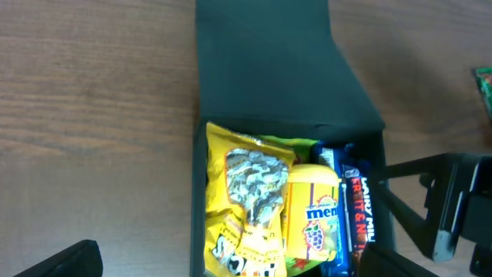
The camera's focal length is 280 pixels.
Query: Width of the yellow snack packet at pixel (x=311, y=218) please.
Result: About 2.0 inches
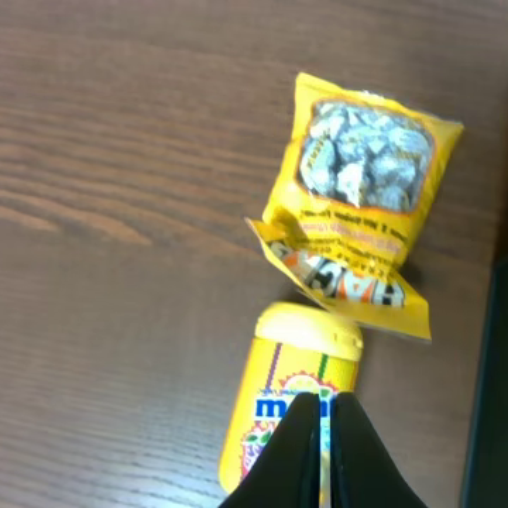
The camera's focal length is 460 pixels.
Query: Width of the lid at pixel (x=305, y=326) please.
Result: About 0.7 inches
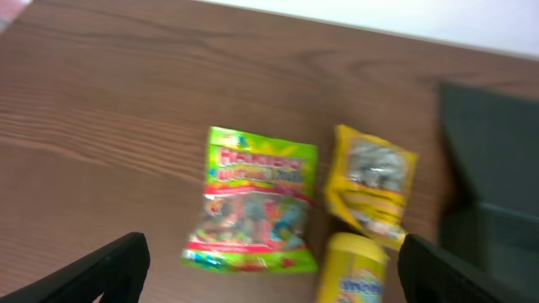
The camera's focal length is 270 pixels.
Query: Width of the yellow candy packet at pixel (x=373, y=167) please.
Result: About 3.6 inches
